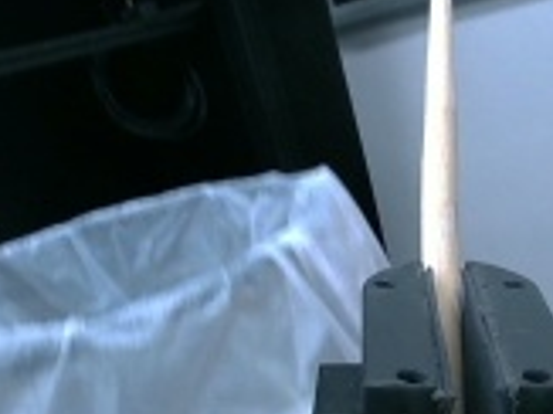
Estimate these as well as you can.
distance from camera to point 154,11: 1.6 m
deeper object, point 473,235 vs point 188,300: Point 473,235
point 218,137 observed depth: 1.7 m
point 337,106 depth: 1.6 m
point 103,32 distance from lens: 1.5 m
sensor-to-point 117,86 distance: 1.6 m
